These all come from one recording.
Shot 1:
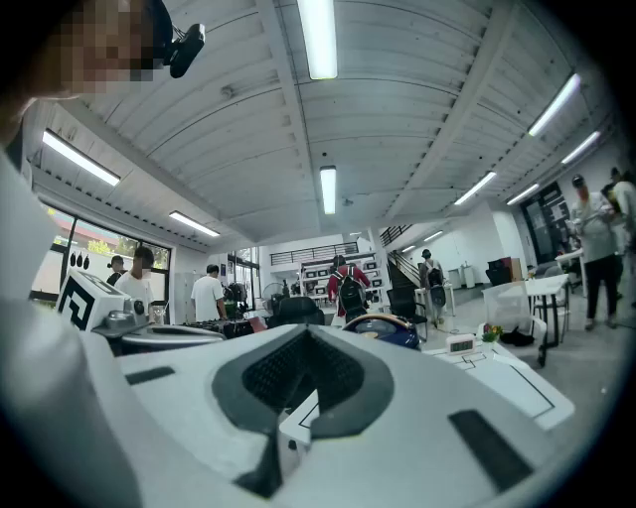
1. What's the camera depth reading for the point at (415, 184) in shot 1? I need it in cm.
228cm
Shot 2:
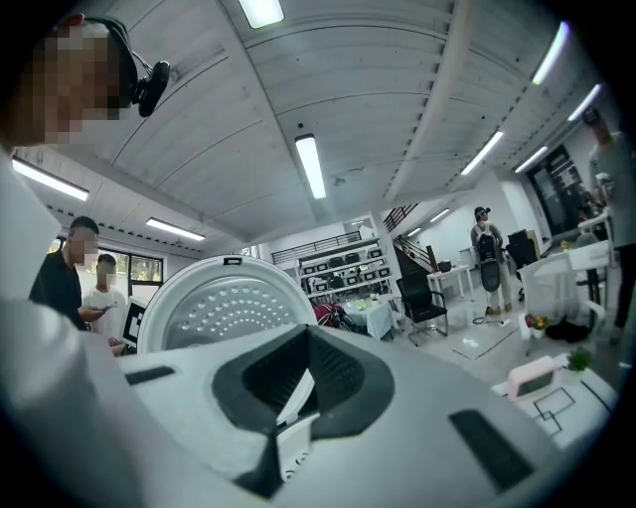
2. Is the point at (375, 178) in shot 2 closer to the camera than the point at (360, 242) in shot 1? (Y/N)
Y
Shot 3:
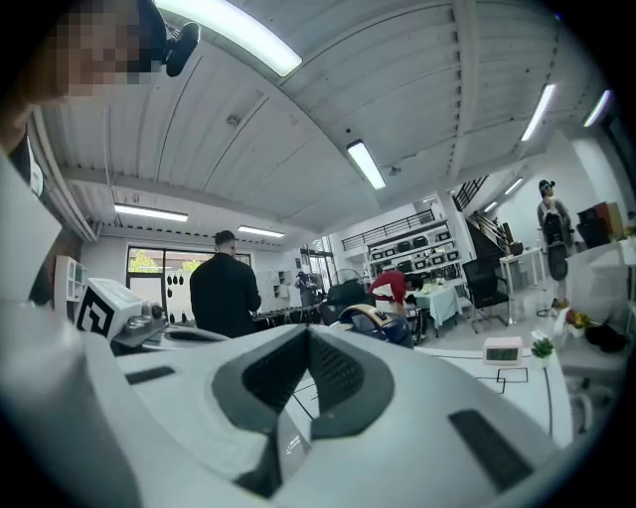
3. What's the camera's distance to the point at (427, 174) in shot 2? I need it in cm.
255cm
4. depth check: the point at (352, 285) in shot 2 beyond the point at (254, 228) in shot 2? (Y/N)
N
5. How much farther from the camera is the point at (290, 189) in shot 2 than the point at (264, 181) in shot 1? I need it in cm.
33cm
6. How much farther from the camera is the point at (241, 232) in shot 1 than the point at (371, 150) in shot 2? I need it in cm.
162cm
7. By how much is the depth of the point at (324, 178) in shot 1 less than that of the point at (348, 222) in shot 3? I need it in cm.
223cm
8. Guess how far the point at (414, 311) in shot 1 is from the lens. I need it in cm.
229cm
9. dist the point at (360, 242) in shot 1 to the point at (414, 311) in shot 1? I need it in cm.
306cm
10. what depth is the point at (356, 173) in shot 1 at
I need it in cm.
220cm
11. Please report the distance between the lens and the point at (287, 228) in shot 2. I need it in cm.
376cm
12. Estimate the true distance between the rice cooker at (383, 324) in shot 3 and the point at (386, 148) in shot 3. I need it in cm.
251cm
